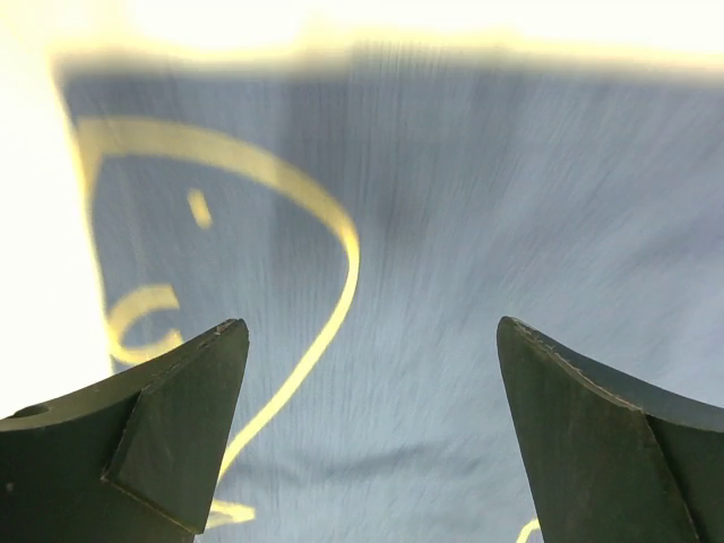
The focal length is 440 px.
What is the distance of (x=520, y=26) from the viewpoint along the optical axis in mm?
164

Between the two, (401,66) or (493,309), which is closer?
(401,66)

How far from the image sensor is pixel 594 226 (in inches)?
7.94

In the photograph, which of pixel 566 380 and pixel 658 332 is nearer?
pixel 566 380

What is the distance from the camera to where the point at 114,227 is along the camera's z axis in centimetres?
17.1

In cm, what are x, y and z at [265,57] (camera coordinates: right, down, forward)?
(-3.6, -7.6, 15.6)

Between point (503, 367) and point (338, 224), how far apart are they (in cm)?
8.5

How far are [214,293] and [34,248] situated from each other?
0.070m

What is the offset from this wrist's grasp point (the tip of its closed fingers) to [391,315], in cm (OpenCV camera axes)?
(1.0, 0.1, 5.5)

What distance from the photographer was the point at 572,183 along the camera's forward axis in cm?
19.1

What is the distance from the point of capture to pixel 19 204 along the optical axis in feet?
0.538

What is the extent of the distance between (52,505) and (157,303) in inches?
5.17

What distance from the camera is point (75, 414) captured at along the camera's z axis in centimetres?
7.2

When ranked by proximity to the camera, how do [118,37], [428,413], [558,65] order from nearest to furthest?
1. [118,37]
2. [558,65]
3. [428,413]

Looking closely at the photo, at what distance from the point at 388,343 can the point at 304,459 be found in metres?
0.082

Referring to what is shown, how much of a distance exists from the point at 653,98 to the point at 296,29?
14.6 cm

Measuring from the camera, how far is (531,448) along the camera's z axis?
118 mm

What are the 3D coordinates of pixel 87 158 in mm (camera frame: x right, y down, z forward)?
(-103, -42, 161)

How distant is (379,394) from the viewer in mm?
222

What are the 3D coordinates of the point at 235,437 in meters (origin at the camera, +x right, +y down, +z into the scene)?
(-0.066, 0.082, 0.220)

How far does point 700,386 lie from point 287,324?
243 mm

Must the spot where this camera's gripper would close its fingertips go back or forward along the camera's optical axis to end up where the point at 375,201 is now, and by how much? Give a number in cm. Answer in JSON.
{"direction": "forward", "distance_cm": 3.2}

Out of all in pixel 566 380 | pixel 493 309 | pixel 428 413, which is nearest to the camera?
pixel 566 380

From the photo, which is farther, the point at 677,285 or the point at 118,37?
the point at 677,285

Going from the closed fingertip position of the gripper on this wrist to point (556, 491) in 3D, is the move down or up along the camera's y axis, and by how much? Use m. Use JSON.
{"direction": "down", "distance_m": 0.032}

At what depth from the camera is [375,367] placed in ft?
0.705

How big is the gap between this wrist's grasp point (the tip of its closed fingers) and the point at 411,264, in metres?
0.054
